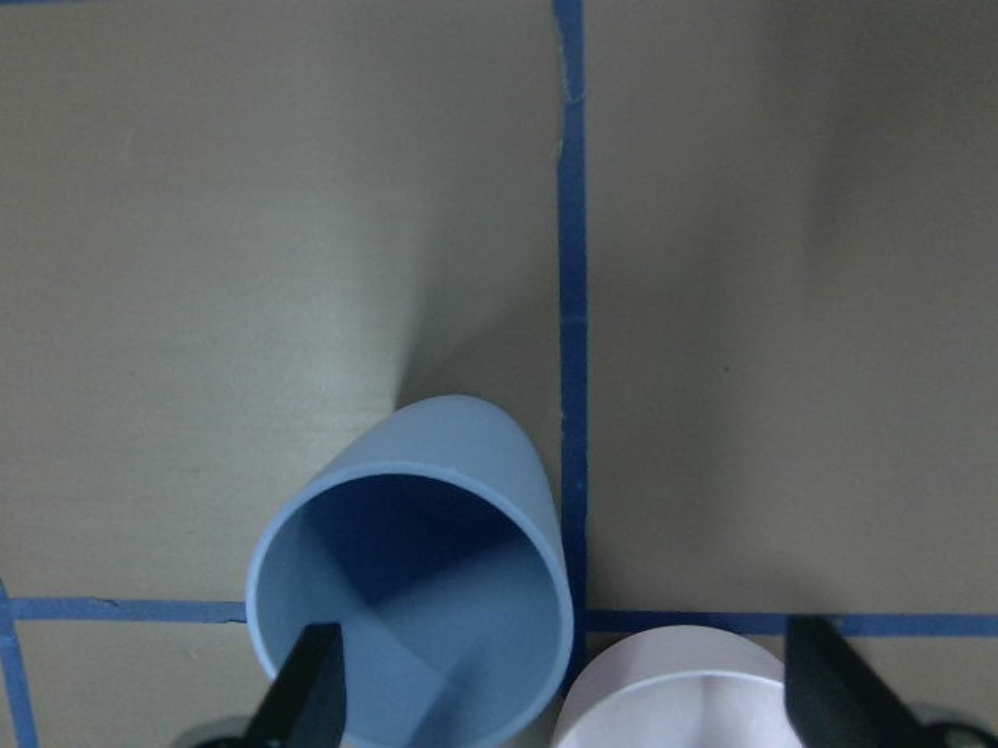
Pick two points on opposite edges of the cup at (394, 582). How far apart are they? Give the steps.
Actual span ≈ 7.9 cm
Endpoints: (247, 607), (562, 555)
Span in the image = √((562 − 247)² + (607 − 555)²) = 319 px
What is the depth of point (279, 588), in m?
0.20
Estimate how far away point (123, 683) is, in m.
0.34
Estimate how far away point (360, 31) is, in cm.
25.7
